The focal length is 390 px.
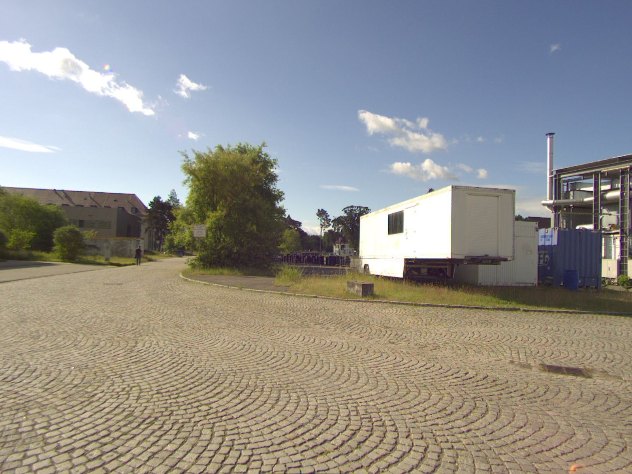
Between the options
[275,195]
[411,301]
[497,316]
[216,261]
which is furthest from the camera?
[275,195]

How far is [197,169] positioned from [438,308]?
1959 centimetres

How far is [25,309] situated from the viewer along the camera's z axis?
27.9ft

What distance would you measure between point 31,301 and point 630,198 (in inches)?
1097

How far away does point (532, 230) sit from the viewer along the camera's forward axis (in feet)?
58.9

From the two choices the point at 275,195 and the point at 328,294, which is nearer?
the point at 328,294

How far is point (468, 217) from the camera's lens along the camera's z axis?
1376 cm

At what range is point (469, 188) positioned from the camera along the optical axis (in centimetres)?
1372

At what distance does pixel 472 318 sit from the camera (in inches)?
379

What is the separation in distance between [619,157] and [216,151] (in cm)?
2402

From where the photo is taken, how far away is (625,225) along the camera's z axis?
71.6 feet

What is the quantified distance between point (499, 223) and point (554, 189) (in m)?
15.0

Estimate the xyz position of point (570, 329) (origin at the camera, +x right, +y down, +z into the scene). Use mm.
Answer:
(5573, 1949, 8627)

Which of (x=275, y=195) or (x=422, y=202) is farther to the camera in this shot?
(x=275, y=195)

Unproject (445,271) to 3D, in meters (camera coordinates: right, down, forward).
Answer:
(5.94, 1.52, 17.98)

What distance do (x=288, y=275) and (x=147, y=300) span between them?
785 cm

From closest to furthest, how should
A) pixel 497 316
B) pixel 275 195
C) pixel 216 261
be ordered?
1. pixel 497 316
2. pixel 216 261
3. pixel 275 195

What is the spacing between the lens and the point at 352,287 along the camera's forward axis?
14031 mm

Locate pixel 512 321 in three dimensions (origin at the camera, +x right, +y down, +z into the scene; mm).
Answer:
(4720, 1954, 9446)

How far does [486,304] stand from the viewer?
39.3 ft

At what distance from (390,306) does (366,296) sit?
1.82 m

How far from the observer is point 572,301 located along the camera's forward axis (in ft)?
40.8

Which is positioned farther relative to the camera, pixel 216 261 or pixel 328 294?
pixel 216 261
